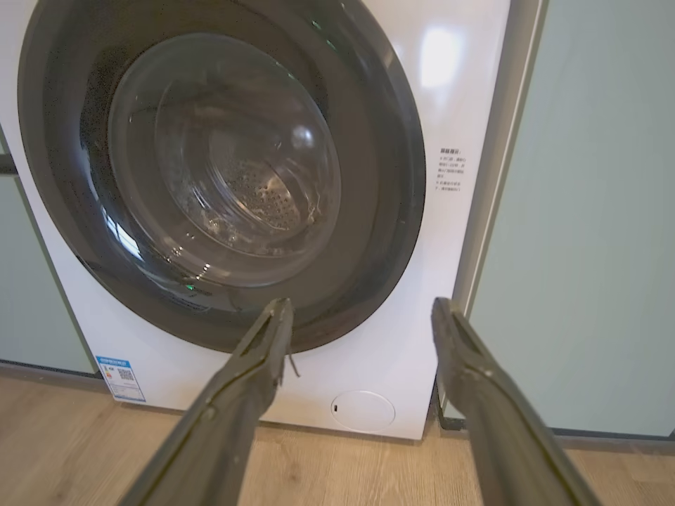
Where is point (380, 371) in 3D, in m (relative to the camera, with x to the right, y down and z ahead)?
(0.068, 0.189, 0.551)

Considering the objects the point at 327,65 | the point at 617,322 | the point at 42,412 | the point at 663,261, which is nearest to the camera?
the point at 327,65

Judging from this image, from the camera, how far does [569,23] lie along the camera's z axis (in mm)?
330

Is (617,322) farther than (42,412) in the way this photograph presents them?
No

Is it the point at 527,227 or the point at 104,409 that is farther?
the point at 104,409

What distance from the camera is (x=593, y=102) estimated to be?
0.360 m

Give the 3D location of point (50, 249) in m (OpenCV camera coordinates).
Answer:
(-0.435, -0.006, 0.535)

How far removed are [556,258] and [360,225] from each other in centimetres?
27.0

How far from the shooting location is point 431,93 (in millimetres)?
365

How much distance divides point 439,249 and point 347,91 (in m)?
0.222

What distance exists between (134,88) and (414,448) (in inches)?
27.82

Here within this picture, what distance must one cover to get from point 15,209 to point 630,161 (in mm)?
839

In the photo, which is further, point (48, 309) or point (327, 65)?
point (48, 309)

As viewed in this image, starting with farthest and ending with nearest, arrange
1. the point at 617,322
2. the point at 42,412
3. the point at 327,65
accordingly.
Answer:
the point at 42,412 > the point at 617,322 > the point at 327,65

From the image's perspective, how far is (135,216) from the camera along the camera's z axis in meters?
0.490

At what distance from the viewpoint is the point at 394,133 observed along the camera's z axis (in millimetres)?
355

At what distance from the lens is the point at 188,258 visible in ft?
1.682

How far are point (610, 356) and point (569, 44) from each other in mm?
451

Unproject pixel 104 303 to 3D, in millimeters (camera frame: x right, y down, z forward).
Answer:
(-374, 82, 569)

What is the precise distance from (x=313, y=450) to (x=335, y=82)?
23.76 inches

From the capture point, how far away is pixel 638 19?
1.051ft

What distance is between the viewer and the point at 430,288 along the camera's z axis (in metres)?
0.471

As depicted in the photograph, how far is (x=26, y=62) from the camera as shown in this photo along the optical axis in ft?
1.244
